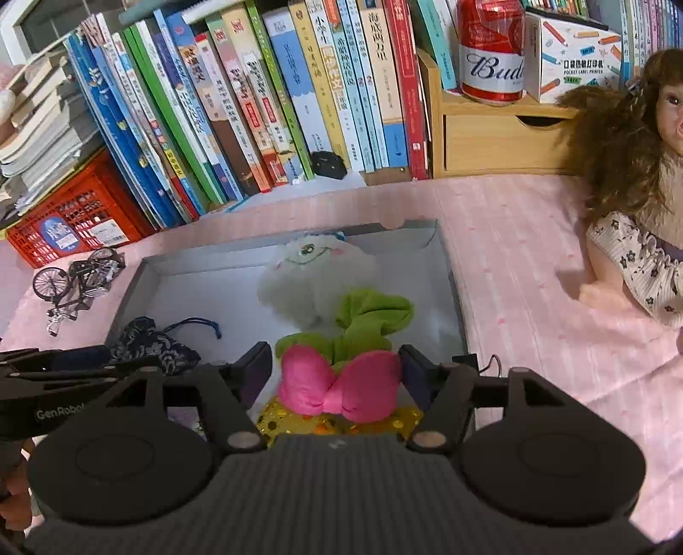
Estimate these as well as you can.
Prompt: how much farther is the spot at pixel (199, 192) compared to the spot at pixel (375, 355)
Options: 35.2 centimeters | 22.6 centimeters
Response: 22.6 centimeters

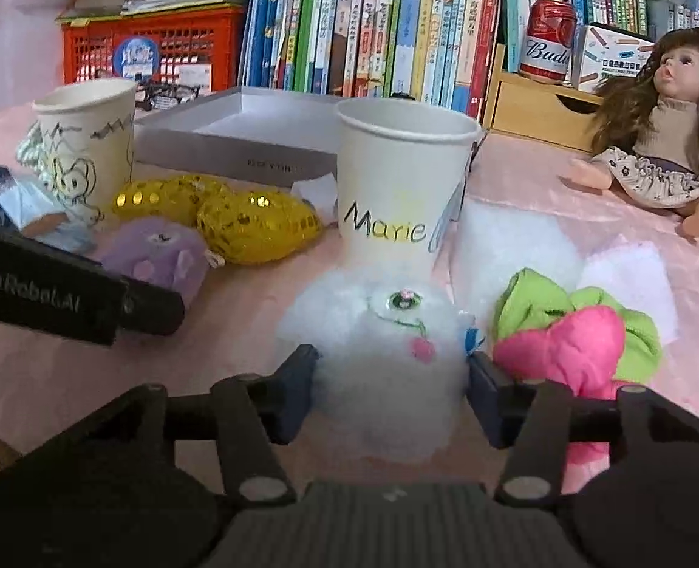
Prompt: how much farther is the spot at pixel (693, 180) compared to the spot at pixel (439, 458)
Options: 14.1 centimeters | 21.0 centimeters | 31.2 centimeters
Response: 21.0 centimeters

